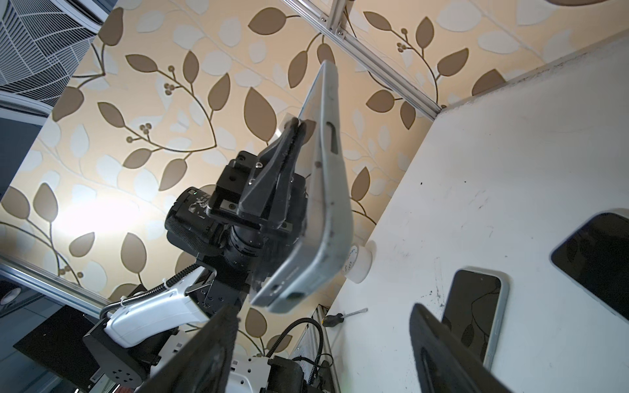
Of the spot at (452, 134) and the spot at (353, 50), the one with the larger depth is the spot at (353, 50).
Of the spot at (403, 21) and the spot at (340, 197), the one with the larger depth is the spot at (403, 21).
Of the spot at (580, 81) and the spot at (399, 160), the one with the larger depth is the spot at (399, 160).
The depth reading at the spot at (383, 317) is 17.8 inches.
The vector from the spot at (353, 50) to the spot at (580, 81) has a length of 21.1 inches.
